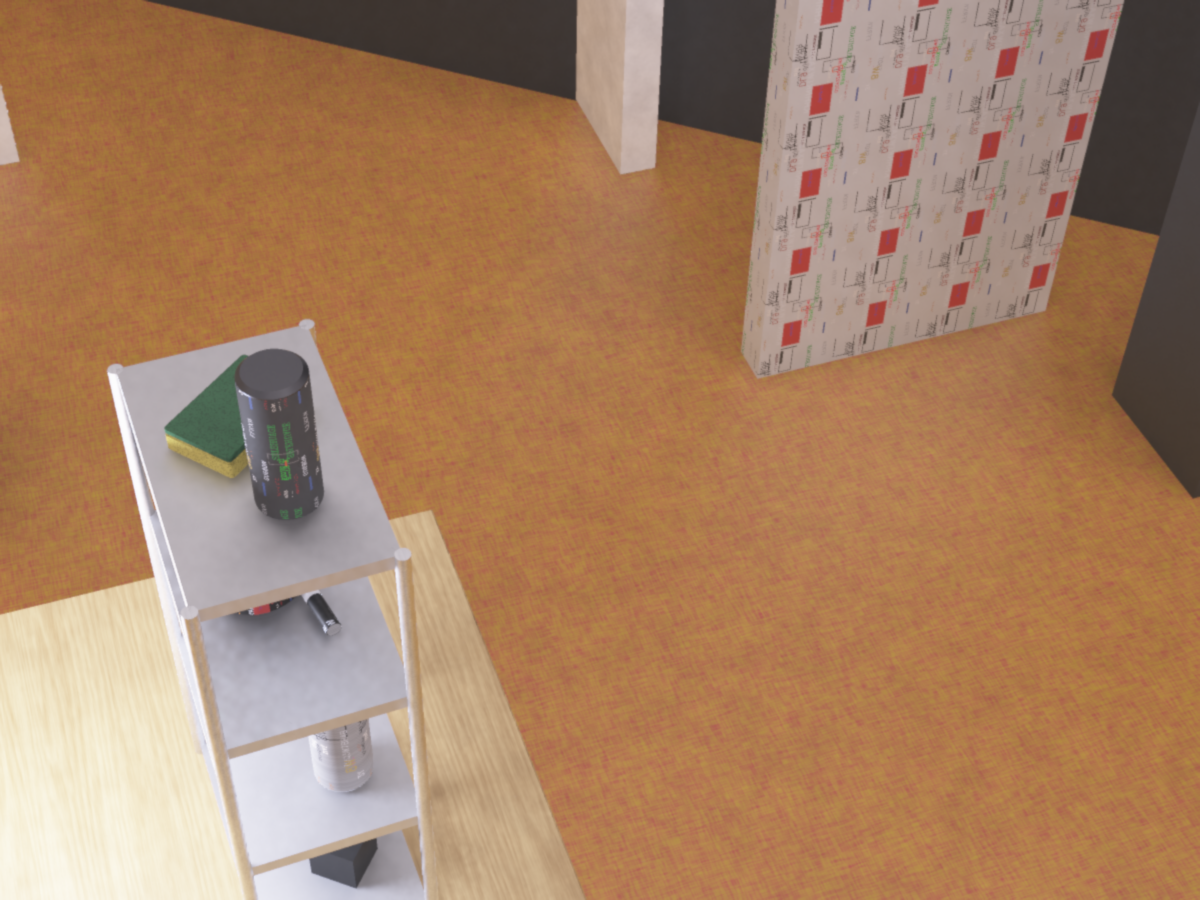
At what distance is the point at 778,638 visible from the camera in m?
2.786

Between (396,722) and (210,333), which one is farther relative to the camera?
(210,333)

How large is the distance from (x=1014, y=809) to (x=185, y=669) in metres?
1.310

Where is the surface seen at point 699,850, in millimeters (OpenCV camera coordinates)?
(135, 543, 2526)

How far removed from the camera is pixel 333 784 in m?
1.634

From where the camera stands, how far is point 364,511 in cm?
141.6

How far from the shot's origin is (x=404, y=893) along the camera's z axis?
5.813 feet

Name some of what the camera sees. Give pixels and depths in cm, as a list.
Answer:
- can (280,433): 133.8 cm

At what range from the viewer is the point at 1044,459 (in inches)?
120.46

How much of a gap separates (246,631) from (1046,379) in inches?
77.71

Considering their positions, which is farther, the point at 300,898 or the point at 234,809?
the point at 300,898

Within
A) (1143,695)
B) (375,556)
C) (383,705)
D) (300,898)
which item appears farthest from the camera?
(1143,695)

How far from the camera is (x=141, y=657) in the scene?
1980 millimetres

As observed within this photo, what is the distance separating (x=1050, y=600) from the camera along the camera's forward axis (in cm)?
284.9

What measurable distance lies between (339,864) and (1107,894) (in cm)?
120.0

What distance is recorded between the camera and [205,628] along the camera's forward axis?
1553mm

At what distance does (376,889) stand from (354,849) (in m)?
0.053

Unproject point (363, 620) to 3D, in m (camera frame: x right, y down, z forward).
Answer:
(-0.198, 0.143, 1.562)
